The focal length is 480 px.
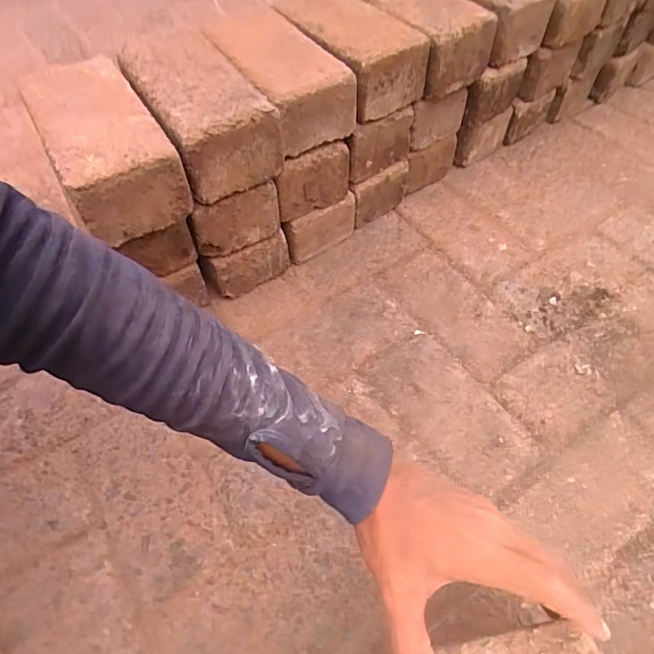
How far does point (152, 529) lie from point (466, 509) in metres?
0.324

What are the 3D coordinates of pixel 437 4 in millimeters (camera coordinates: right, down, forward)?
(140, -409, 608)

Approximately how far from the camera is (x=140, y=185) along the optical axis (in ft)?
1.434

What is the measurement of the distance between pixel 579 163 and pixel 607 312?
0.303 metres

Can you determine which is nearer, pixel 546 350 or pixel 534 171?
pixel 546 350

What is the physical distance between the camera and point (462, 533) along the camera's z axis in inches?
11.04

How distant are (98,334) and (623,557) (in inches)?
19.78

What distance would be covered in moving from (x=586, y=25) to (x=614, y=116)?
0.250 meters

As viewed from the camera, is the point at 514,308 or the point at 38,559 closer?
the point at 38,559

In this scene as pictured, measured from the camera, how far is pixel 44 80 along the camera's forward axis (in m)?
0.494

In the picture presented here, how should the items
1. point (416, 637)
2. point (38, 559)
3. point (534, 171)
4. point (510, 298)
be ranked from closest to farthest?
point (416, 637) → point (38, 559) → point (510, 298) → point (534, 171)

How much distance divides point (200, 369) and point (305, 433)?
0.073 meters

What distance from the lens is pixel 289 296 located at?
0.649 meters

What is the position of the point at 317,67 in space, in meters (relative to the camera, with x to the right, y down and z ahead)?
(-0.010, -0.272, 0.502)

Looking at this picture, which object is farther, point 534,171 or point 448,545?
point 534,171

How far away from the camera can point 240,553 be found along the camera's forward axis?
0.462 meters

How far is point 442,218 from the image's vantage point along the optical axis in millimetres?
723

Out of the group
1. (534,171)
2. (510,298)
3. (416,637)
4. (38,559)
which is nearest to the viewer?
(416,637)

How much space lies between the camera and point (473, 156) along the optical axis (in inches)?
30.50

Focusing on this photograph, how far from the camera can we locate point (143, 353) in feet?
0.849

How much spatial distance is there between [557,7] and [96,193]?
24.70 inches

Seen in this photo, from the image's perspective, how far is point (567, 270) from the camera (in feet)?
2.177

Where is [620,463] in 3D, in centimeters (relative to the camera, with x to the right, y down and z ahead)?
(31.2, 14.5, 50.9)
